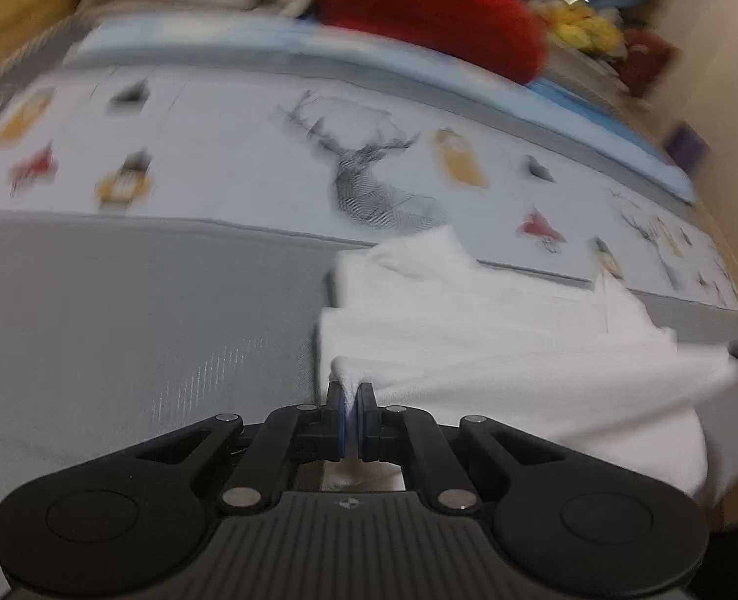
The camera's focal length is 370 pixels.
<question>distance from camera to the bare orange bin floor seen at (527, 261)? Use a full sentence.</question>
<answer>I don't see any bare orange bin floor in this image.</answer>
<question>Need depth of the spot at pixel (184, 42) from the camera. Tell me briefly.</question>
<answer>The depth is 45.2 cm.</answer>
<question>Point to a printed bedsheet.</question>
<answer>(361, 170)</answer>
<question>How far is the spot at pixel (222, 344) located from the spot at pixel (79, 135)? Tell me briefly.</question>
<answer>About 32.9 cm, straight-line.</answer>
